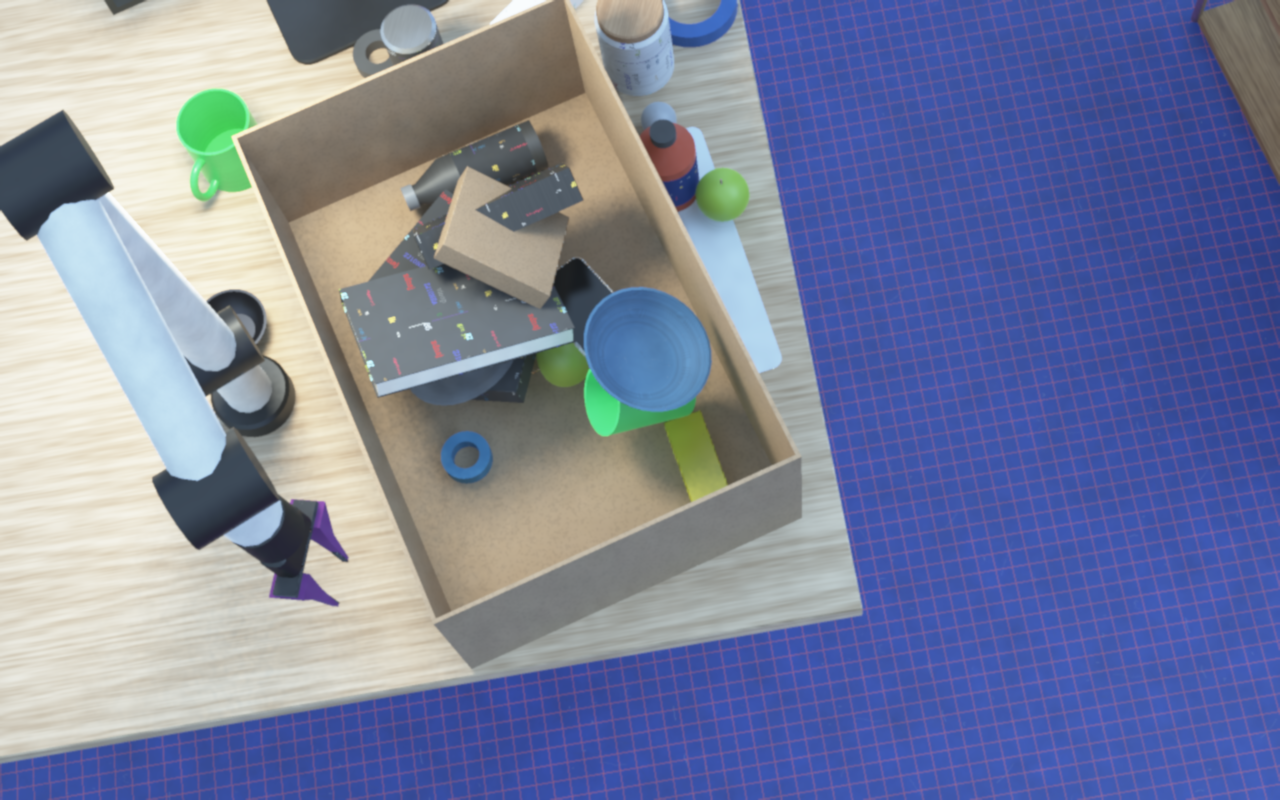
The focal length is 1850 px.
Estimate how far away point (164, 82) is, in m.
2.310
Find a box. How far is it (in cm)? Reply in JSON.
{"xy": [499, 246], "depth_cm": 200.0}
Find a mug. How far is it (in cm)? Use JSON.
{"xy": [213, 134], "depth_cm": 226.5}
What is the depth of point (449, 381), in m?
2.083
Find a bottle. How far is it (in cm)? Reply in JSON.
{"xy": [673, 160], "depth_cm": 208.9}
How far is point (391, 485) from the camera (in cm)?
200.2
